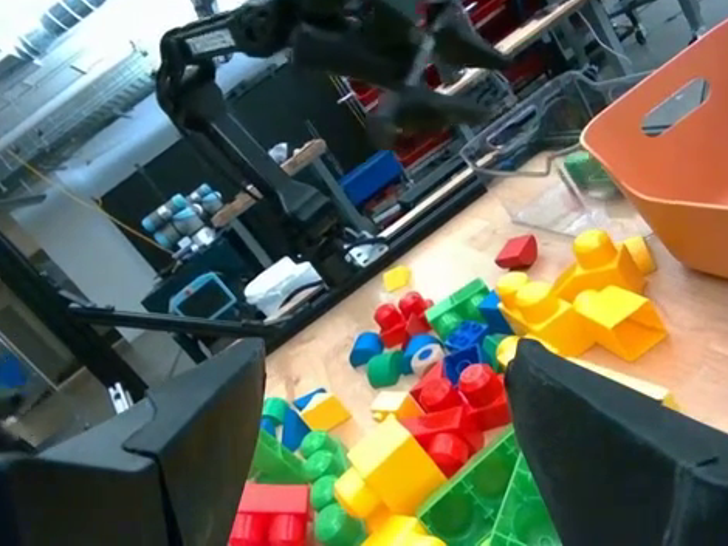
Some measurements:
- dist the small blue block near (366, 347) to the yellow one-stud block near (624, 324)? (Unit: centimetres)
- Around 27.9 cm.
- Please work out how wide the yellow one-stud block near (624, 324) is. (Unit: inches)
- It measures about 1.7 in.
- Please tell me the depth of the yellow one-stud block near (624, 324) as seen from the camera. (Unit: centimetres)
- That's 32.2 cm.
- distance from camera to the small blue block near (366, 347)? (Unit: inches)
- Close to 21.5 in.
